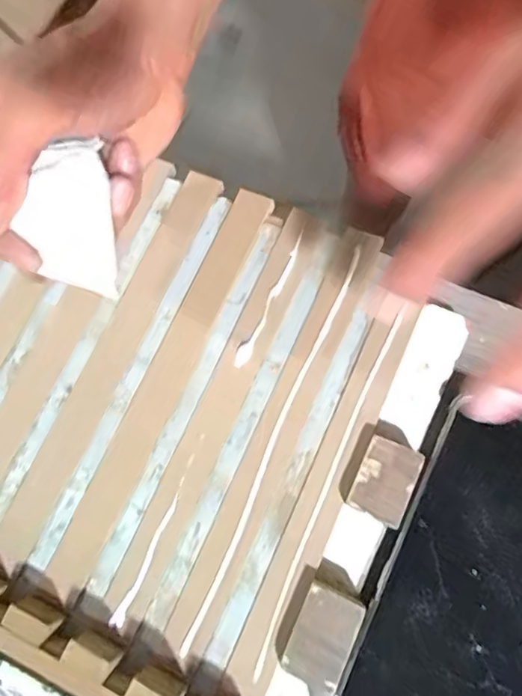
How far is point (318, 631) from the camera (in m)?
0.235
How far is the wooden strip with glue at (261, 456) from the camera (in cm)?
26.8
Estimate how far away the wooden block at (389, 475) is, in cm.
25.6
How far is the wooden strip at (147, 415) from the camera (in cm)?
28.5
